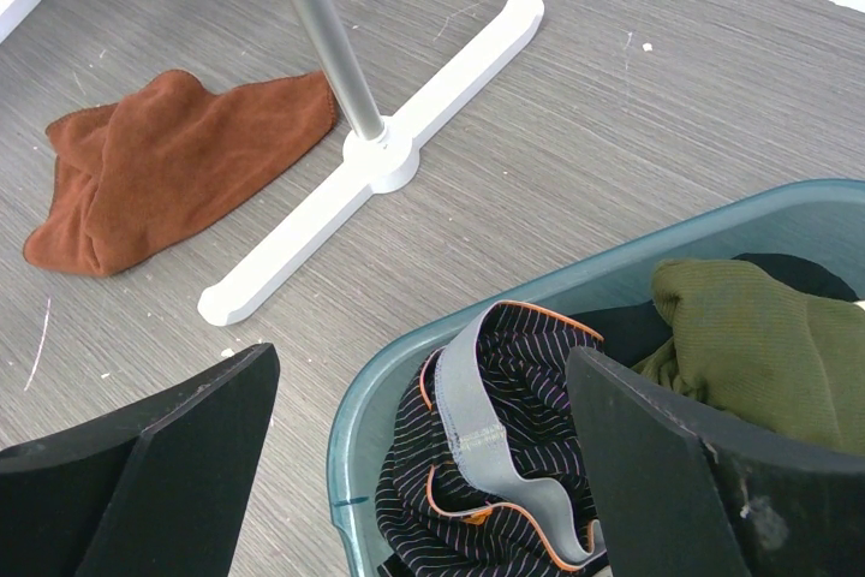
To grasp the rust-brown cloth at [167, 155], the jaws have to slide left.
The left-right offset of the teal basket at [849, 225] with respect to the end effector is 9 in right.
The z-distance from the camera to the rust-brown cloth is 16 in.
To be level with the teal basket, the gripper must still advance 5 in.
